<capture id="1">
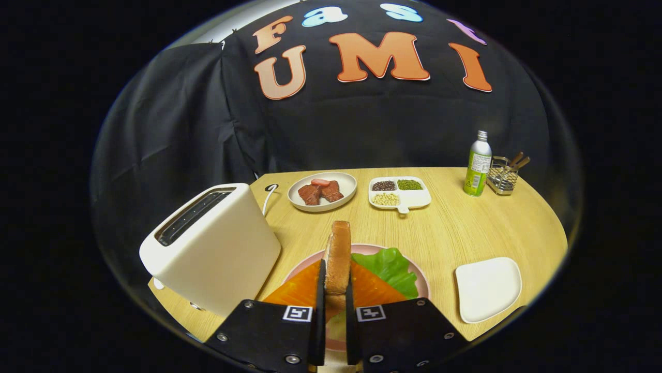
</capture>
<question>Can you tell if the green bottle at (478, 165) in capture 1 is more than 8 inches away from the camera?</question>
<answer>Yes</answer>
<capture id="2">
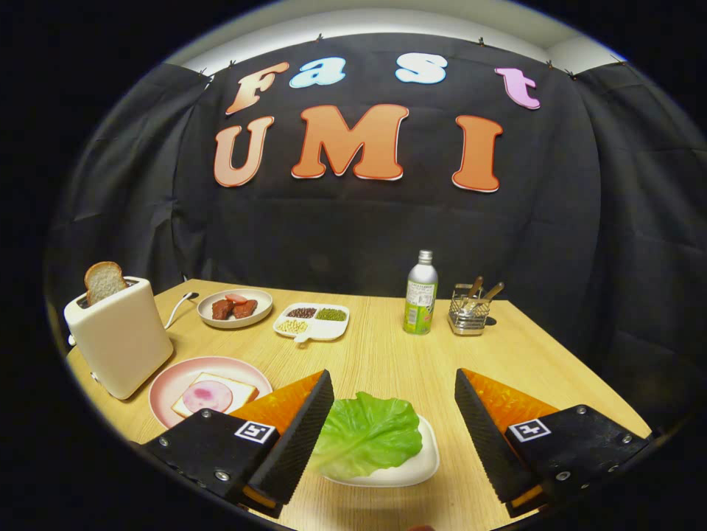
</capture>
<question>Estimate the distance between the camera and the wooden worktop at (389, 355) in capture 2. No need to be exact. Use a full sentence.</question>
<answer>The wooden worktop at (389, 355) in capture 2 is at a depth of 17 inches.</answer>
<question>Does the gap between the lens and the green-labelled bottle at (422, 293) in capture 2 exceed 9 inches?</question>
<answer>Yes</answer>
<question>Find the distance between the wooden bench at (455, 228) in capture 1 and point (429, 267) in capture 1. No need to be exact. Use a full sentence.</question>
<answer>The Euclidean distance from the wooden bench at (455, 228) in capture 1 to point (429, 267) in capture 1 measures 5 inches.</answer>
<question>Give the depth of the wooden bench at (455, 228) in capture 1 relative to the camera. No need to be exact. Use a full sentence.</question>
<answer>The wooden bench at (455, 228) in capture 1 is at a depth of 12 inches.</answer>
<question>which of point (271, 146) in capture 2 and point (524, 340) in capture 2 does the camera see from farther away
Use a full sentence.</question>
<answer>Seen from the camera, of point (271, 146) in capture 2 and point (524, 340) in capture 2 the further one is point (271, 146) in capture 2.</answer>
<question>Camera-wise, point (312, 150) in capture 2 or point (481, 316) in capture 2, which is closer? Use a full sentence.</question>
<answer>Checking point (312, 150) in capture 2 against point (481, 316) in capture 2, the one with less depth is point (481, 316) in capture 2.</answer>
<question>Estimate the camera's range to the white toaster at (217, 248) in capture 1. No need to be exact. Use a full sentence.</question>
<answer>The scene depth at the white toaster at (217, 248) in capture 1 is 6 inches.</answer>
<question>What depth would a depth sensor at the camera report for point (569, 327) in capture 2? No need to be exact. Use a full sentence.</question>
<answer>The camera is separated from point (569, 327) in capture 2 by 23 inches.</answer>
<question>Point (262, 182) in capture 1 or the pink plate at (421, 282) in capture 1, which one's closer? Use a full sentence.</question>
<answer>Between the pink plate at (421, 282) in capture 1 and point (262, 182) in capture 1, the one closer to the camera is the pink plate at (421, 282) in capture 1.</answer>
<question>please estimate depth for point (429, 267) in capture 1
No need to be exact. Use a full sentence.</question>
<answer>Measured from the camera, point (429, 267) in capture 1 is 9 inches away.</answer>
